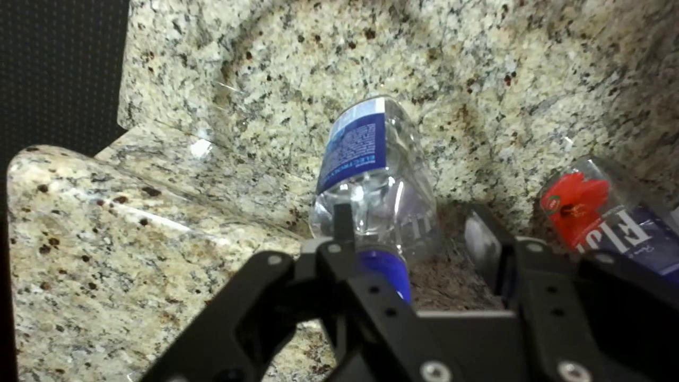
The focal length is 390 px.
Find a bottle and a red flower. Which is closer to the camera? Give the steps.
Bottle: pixel (609, 218), depth ≈ 24.7 cm
Red flower: pixel (571, 202), depth ≈ 28.1 cm
Compare the depths: 24.7 < 28.1
Closer to the camera: bottle
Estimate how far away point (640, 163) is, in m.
0.309
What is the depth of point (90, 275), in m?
0.254
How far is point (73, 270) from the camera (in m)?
0.253
